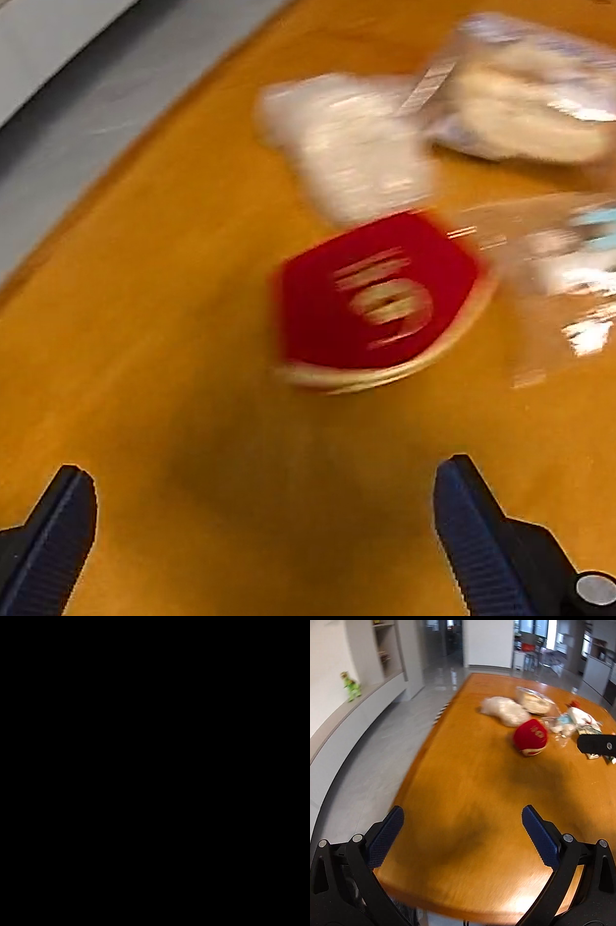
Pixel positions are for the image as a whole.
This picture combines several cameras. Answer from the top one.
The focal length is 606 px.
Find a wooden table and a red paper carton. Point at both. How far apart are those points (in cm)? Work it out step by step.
Wooden table: pixel (167, 424), depth: about 25.8 cm
Red paper carton: pixel (378, 297), depth: about 22.9 cm
Gap across the image: about 10.2 cm
Depth gap = 25.8 - 22.9 = 2.9 cm
Straight-line distance = sqrt(gap across the image^2 + depth gap^2) = sqrt(10.2^2 + 2.9^2) = 10.6 cm
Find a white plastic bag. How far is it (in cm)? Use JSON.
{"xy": [349, 144], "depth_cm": 27.9}
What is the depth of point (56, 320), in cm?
30.7
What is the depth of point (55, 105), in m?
1.284
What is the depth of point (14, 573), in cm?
7.8
